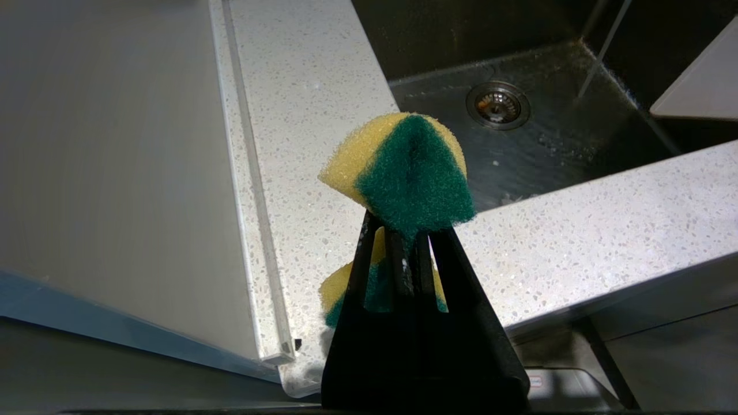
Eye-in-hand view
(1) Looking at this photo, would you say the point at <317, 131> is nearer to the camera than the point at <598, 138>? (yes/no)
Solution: Yes.
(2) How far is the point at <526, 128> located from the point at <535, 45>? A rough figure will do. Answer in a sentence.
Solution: They're about 197 millimetres apart.
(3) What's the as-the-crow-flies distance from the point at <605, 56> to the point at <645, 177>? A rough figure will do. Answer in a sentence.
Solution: I get 516 millimetres.
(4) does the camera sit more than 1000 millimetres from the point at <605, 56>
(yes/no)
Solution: No.
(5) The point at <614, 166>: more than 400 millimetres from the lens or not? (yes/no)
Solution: Yes.
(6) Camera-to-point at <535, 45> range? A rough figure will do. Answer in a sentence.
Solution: The point at <535, 45> sits about 739 millimetres away.
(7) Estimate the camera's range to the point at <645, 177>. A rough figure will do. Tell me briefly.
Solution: 348 millimetres, roughly.
